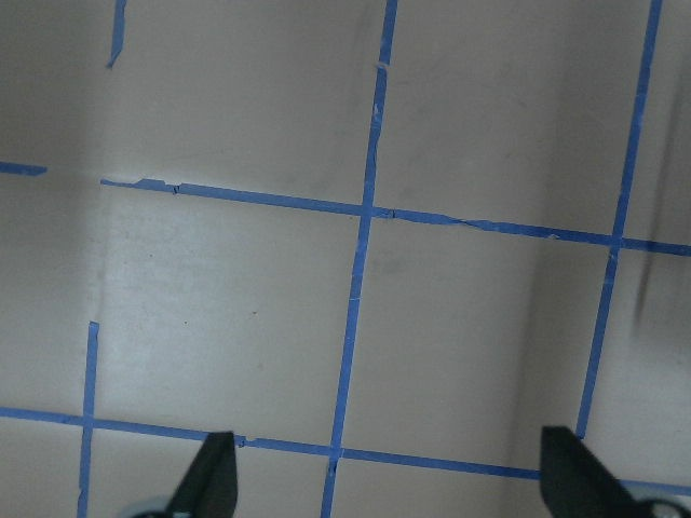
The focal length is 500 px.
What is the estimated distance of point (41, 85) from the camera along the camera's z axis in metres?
0.463

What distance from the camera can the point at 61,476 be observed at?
50.4cm

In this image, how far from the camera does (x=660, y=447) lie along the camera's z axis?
49.8 centimetres

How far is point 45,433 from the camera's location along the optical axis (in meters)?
0.499

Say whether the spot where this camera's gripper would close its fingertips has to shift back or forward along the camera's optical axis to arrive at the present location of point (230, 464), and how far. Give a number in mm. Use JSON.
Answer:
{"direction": "back", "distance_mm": 22}

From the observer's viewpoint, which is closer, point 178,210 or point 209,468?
point 209,468

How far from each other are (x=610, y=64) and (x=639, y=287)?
21.1 cm

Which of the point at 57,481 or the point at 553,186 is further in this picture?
the point at 57,481

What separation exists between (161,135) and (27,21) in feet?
0.521

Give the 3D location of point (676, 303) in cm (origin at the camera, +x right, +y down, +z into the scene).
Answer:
(31.7, 4.3, 48.3)

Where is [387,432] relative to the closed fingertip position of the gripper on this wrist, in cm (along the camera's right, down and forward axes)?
(2.7, 11.4, 33.7)

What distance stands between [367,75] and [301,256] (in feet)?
0.586

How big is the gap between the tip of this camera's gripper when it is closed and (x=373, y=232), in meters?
0.327

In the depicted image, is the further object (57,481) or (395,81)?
(57,481)

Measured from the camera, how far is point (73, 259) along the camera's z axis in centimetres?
48.0

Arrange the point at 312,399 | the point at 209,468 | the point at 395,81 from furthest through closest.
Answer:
the point at 312,399
the point at 395,81
the point at 209,468

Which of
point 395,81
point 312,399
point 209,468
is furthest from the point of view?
point 312,399

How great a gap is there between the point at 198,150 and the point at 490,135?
273mm

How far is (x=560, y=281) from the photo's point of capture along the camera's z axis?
0.481 m

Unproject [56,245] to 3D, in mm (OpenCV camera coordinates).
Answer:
(-278, -13, 479)

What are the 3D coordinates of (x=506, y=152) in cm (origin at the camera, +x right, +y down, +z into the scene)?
(14.8, -9.9, 46.8)

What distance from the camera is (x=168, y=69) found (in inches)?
18.15

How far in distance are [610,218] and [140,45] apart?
46.5 cm

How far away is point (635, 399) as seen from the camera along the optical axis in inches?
19.41

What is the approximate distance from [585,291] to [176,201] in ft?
1.310

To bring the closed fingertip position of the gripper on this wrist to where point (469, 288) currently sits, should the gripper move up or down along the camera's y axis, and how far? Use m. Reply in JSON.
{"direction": "up", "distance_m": 0.029}

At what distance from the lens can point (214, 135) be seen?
1.533ft
